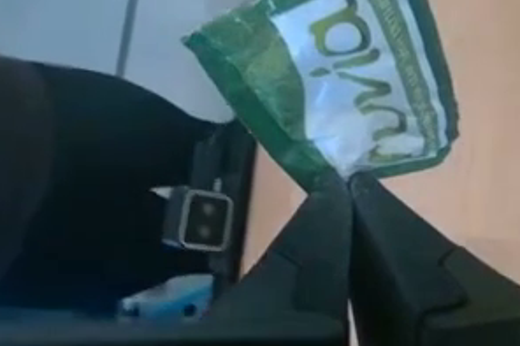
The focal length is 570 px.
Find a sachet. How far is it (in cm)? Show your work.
Position in the image: (339, 60)
Endpoints: (249, 129), (437, 33)
Apparent size = √((437 - 249)² + (129 - 33)²) = 211 px
True size ≈ 3.7 cm
Depth = focal length × true size / apparent size = 570 × 3.7 / 211 = 10.0 cm
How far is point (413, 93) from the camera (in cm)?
10.0
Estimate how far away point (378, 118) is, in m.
0.10
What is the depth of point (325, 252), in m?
0.07
